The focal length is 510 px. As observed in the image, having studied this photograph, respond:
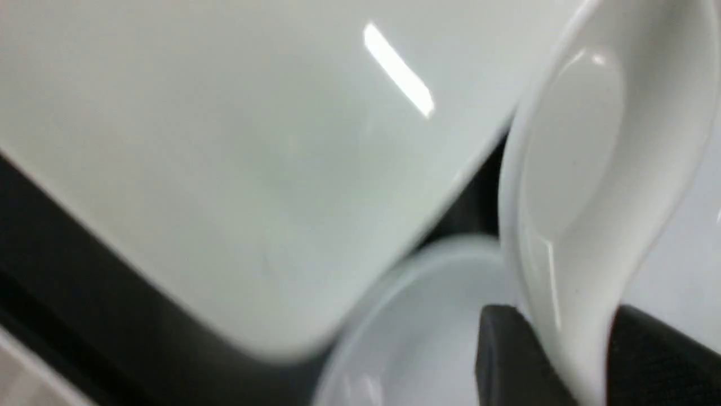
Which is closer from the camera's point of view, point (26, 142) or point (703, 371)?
point (703, 371)

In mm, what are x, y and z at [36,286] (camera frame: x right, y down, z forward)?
(-138, 31, 211)

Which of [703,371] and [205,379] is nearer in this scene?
[703,371]

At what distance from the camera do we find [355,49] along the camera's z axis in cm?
19.9

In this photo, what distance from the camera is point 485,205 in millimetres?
223

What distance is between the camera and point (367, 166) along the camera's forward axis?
208 mm

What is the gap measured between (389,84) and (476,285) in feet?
0.313

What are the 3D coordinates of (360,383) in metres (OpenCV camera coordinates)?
(-0.005, 0.076, 0.228)

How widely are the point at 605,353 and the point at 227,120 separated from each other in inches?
6.21

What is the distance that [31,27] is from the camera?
7.33 inches

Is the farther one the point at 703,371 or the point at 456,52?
the point at 456,52

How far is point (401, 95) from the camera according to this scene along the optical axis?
204 millimetres

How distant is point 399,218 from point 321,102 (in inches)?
2.24

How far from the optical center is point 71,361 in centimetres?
21.8

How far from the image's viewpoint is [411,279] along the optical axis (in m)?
0.223

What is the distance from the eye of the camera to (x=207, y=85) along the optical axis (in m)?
0.199

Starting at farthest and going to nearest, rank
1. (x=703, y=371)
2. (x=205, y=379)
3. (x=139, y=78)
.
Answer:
(x=205, y=379) > (x=139, y=78) > (x=703, y=371)

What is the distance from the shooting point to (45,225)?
20.7 centimetres

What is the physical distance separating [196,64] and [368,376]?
5.87 inches

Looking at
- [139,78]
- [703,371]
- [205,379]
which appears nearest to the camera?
[703,371]

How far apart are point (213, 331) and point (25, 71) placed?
124 millimetres

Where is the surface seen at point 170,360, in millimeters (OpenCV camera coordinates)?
(-87, 64, 223)

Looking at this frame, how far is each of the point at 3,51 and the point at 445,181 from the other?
0.174 m
